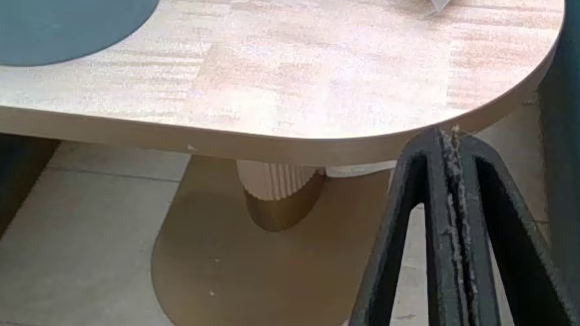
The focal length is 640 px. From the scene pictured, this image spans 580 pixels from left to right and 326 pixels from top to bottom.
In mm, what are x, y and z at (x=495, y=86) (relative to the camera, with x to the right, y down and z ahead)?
(105, -40, 321)

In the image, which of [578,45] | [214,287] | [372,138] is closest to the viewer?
[372,138]

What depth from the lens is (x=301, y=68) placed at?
34.3 cm

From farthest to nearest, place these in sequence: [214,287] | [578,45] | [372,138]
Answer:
1. [214,287]
2. [578,45]
3. [372,138]

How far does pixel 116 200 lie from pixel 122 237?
0.083 meters

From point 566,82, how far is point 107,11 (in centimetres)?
62.9

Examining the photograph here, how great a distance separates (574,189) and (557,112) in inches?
6.67

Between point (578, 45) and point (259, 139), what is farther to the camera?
point (578, 45)

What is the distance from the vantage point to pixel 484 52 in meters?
0.338

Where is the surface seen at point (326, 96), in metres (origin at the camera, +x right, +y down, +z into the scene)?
(0.019, -0.034, 0.327)

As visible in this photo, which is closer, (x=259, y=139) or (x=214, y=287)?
(x=259, y=139)

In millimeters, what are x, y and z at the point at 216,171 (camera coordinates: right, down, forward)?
(-140, 18, 1292)

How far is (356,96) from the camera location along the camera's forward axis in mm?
325

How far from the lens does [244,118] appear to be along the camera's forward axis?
1.052ft

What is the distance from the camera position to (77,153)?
128.6 cm

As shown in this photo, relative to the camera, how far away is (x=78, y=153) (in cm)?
128.6

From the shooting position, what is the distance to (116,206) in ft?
3.886

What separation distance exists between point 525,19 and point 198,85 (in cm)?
18.4

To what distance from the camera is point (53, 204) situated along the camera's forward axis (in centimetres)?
120.0

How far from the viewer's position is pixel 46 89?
1.123 feet

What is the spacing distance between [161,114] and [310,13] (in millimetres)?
107

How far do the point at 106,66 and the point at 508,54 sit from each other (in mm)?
213
